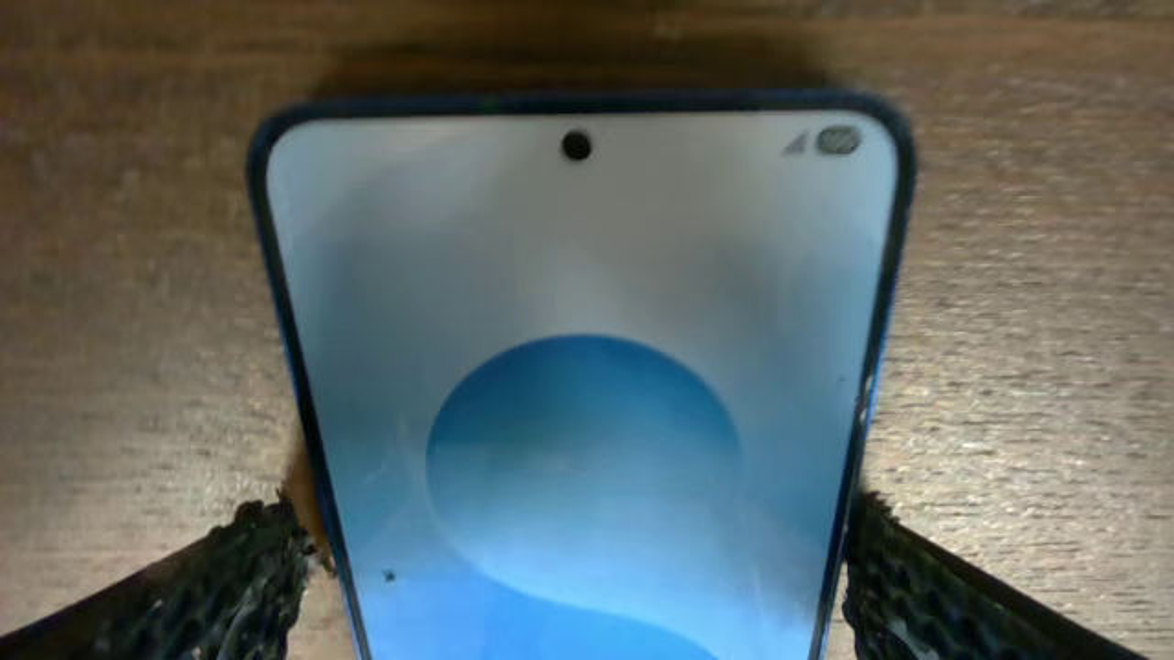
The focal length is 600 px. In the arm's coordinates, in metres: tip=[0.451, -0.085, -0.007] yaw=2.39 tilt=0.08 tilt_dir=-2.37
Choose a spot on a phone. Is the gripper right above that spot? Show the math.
Phone: at (584, 272)
Spot straight below the gripper: (582, 542)
Offset right in the image ≈ 0.000 m
Offset up in the image ≈ 0.047 m
Image right, in the arm's axes = (cos(yaw), sin(yaw)) = (cos(2.39), sin(2.39)) = (-0.731, 0.683)
Image up, in the arm's axes = (-sin(yaw), cos(yaw)) = (-0.683, -0.731)
Move = offset right · image right + offset up · image up = 0.000 · (-0.731, 0.683) + 0.047 · (-0.683, -0.731) = (-0.032, -0.034) m
New position = tip + move = (0.451, -0.085) + (-0.032, -0.034) = (0.419, -0.119) m
Length of the move = √((-0.032)² + (-0.034)²) = 0.047 m
Lined up (within 0.02 m)? 0.047 ≥ 0.02, so no
